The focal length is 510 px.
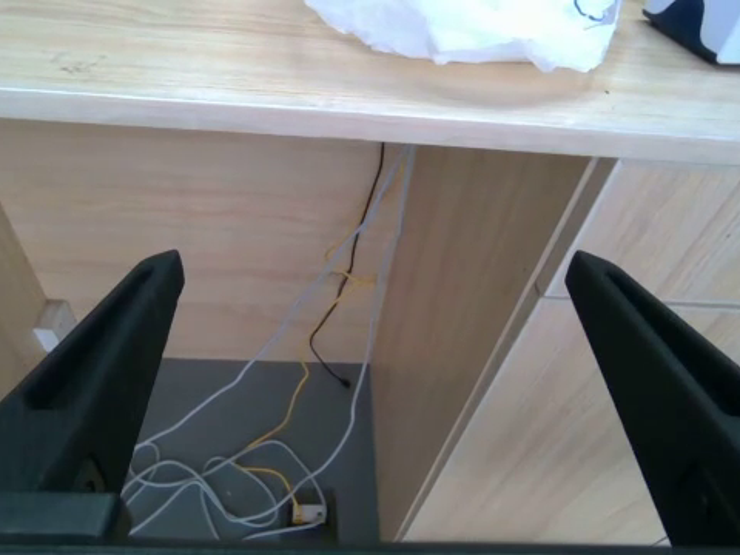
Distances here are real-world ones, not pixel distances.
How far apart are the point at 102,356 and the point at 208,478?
3.603 ft

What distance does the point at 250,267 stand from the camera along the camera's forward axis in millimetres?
1037

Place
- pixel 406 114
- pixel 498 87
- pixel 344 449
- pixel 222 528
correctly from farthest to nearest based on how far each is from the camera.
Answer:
pixel 344 449, pixel 222 528, pixel 498 87, pixel 406 114

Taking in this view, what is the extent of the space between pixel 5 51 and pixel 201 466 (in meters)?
0.964

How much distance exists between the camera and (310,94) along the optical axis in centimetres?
29.2

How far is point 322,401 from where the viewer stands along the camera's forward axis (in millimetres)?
1199

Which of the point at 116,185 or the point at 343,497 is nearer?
the point at 116,185

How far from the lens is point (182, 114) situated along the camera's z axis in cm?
27.1

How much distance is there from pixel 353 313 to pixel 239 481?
0.434 meters

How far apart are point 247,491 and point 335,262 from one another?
0.515 metres

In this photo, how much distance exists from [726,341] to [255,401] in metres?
0.953

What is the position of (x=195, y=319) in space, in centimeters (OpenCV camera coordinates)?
(-40.1, 9.7, 114.5)

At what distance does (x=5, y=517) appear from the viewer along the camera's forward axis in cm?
5.9

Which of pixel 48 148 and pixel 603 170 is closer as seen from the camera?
pixel 603 170

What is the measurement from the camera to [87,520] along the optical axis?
0.060 m

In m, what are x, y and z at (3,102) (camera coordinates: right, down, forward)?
(-0.196, -0.094, 0.262)

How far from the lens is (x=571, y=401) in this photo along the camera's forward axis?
0.531 m

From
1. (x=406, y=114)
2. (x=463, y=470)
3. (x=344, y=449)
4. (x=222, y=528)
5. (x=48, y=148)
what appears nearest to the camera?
(x=406, y=114)

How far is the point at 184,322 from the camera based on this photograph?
1.157 metres

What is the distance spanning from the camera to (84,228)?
94.8cm

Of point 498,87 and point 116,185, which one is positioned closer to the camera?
point 498,87

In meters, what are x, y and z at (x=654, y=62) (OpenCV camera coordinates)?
(0.212, -0.161, 0.395)

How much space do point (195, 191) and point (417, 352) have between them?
18.99 inches
